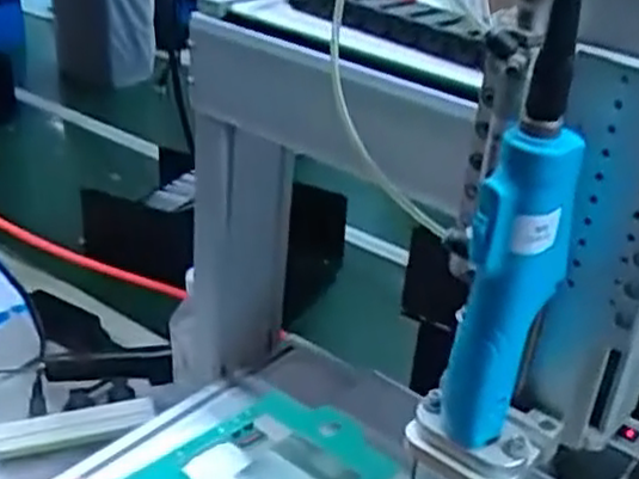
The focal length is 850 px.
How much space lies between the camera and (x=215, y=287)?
2.869 ft

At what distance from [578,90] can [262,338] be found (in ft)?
1.82

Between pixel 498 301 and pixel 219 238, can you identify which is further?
pixel 219 238

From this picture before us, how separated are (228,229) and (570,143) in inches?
19.67

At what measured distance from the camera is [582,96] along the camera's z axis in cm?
38.7

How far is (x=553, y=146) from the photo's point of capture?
35.1cm

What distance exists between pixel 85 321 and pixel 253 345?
0.33 meters

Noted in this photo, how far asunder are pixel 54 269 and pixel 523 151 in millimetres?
938

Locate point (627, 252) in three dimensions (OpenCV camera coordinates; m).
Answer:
(0.145, 0.006, 0.397)

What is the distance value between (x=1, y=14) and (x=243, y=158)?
1695 millimetres

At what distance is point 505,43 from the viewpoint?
0.36m

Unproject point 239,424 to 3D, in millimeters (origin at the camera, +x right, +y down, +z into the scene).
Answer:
(-66, 153, 697)

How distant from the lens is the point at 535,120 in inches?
13.89

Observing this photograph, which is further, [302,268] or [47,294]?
[302,268]

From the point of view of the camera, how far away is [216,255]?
84.3cm

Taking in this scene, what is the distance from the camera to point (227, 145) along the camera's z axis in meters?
0.71

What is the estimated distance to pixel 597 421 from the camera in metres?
0.48

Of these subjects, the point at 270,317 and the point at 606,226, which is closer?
the point at 606,226

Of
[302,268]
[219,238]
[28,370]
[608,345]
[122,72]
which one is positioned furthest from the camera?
[122,72]

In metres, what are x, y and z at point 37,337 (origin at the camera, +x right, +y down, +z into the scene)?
(-0.339, 0.118, 1.021)

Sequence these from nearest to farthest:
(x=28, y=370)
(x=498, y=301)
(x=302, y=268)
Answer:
(x=498, y=301) → (x=28, y=370) → (x=302, y=268)

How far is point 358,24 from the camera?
2.013ft

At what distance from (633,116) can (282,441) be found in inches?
17.56
